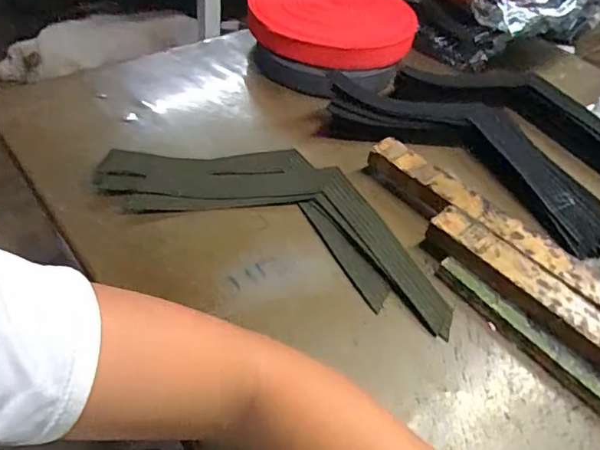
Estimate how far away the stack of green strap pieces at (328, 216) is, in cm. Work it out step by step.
Endpoints: (95, 167), (452, 313)
Physical span: about 40.9 cm
Apparent span = sqrt((452 - 95)^2 + (313 - 167)^2) = 386 px
Focal length: about 520 px
Distance = focal length * physical span / apparent span = 520 * 40.9 / 386 = 55.1 cm
